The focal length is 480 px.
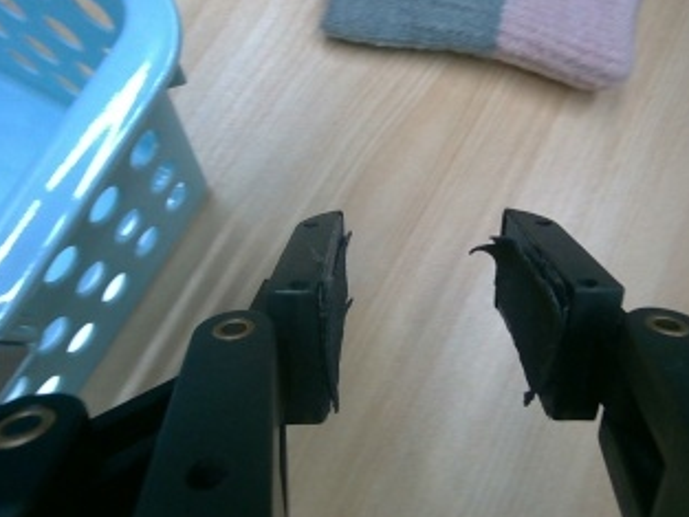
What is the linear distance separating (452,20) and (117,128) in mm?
149

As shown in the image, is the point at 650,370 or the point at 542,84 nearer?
the point at 650,370

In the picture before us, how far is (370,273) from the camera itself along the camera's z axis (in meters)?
0.161

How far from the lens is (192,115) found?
17.2 centimetres

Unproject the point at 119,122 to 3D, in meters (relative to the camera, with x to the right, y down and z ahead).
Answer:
(-0.036, -0.022, 0.081)

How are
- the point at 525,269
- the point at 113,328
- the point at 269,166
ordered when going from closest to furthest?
the point at 525,269 < the point at 113,328 < the point at 269,166

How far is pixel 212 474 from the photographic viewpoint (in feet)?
0.175

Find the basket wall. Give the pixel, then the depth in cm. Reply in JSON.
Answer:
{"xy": [91, 203], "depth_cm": 8.0}

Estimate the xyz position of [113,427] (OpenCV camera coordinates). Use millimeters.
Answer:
(-32, 23, 69)

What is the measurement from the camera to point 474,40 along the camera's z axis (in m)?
0.182

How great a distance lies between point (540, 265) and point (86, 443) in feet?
0.249

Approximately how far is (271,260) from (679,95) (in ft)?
0.594

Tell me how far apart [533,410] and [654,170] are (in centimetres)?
10.8

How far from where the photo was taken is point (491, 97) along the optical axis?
0.181 meters

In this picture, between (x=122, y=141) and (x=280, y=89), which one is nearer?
(x=122, y=141)

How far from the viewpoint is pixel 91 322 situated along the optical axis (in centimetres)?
13.1

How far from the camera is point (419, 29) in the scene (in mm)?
182

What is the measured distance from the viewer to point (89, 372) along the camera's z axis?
14.6cm
